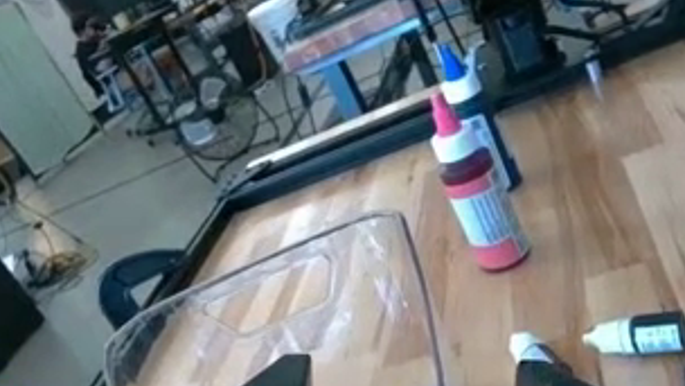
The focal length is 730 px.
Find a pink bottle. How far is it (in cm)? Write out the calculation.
Pixel: (478, 197)
Opposite edges: (434, 96), (510, 268)
Span in pixels = √((510 - 434)² + (268 - 96)²) = 188 px
Real span ≈ 12.2 cm
Depth = focal length · real span / span in pixels = 730 · 12.2 / 188 = 47.4 cm
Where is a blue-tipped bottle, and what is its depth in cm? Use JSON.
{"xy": [463, 93], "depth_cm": 49.2}
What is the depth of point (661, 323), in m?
0.35
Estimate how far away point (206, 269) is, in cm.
75.6
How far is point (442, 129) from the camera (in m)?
0.46
